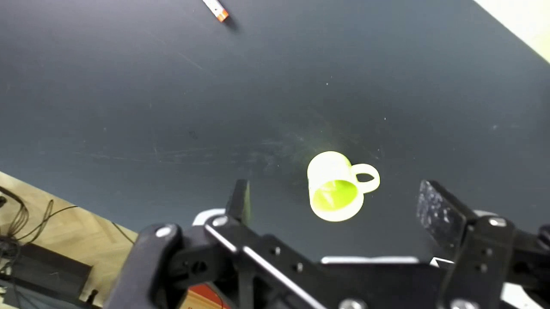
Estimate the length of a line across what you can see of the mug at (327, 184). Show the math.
True size ≈ 10.2 cm
Edges: (307, 176), (363, 199)
Size in pixels = √((363 - 307)² + (199 - 176)²) = 61 px
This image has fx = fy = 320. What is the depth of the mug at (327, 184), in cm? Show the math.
Distance from the camera = focal length · true size / size in pixels = 320 · 10.2 / 61 = 53.5 cm
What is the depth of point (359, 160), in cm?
59.4
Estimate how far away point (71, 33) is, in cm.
50.1
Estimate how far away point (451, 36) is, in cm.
48.8
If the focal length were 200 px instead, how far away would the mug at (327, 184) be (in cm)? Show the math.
Distance from the camera = focal length · true size / size in pixels = 200 · 10.2 / 61 = 33.4 cm
